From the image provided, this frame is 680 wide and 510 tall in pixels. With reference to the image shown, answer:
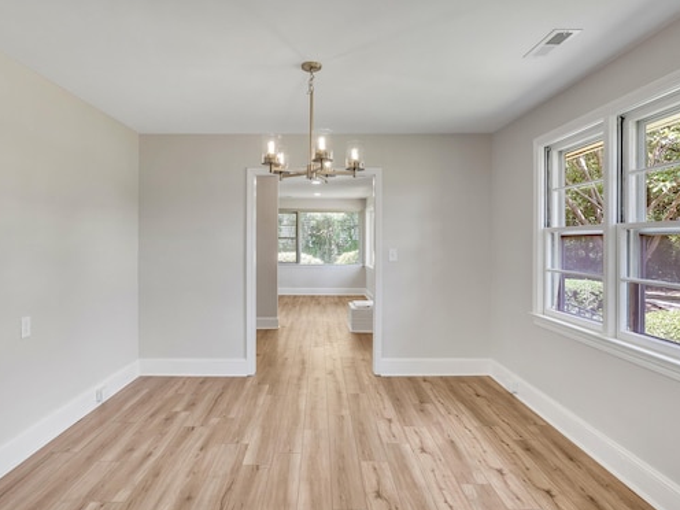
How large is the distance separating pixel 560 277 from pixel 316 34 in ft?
8.20

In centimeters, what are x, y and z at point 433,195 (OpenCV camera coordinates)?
(93, -60, 404)

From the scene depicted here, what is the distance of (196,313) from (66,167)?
176 cm

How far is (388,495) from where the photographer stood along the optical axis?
7.02ft

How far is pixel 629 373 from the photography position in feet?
7.60

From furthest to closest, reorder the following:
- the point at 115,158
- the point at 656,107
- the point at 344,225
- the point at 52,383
the point at 344,225 → the point at 115,158 → the point at 52,383 → the point at 656,107

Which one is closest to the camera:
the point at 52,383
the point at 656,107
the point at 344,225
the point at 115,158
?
the point at 656,107

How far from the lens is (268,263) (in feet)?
20.0

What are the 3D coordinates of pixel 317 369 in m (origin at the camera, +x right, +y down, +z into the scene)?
(-0.25, 1.21, 4.22)

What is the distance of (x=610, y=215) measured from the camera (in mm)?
2443

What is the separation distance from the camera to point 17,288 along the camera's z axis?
231 cm

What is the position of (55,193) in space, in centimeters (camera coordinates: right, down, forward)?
(-196, -42, 264)

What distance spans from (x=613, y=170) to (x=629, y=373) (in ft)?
3.83

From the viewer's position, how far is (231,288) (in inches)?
155

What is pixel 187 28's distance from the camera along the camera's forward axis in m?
1.96

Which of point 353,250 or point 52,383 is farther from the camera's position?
point 353,250

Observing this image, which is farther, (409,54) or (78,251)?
(78,251)

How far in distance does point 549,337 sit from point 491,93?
188 centimetres

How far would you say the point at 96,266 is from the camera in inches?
124

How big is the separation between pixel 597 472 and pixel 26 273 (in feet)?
11.8

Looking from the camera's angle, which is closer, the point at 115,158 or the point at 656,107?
the point at 656,107

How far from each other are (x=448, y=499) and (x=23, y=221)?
2918 millimetres

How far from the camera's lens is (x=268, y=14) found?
1852 millimetres
